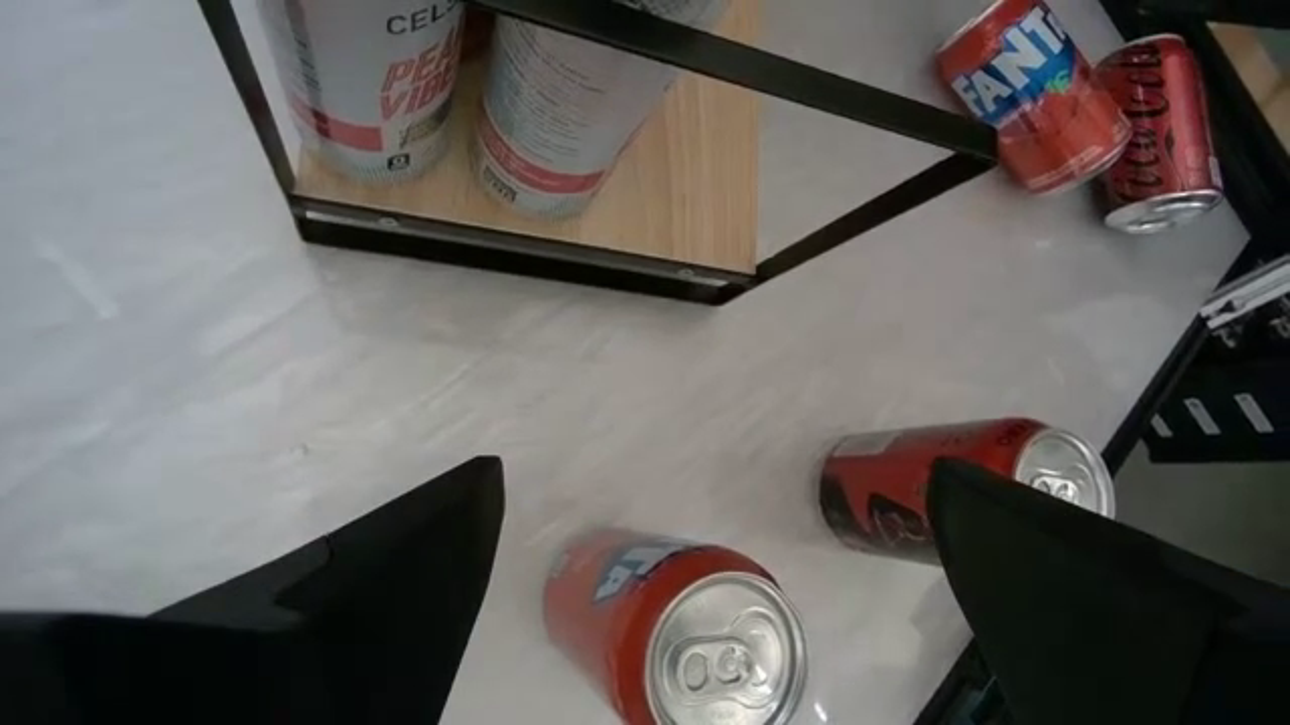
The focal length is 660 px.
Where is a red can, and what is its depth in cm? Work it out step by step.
Position in the image: (1162, 184)
Opposite edges: (1131, 42), (1166, 226)
Apparent size = √((1166 - 1131)² + (226 - 42)²) = 187 px
True size ≈ 12.6 cm
Distance = focal length · true size / apparent size = 660 · 12.6 / 187 = 44.5 cm
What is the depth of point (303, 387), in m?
0.270
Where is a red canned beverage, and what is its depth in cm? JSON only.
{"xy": [674, 623], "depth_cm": 18.4}
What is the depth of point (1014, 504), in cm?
8.4
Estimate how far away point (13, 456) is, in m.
0.233
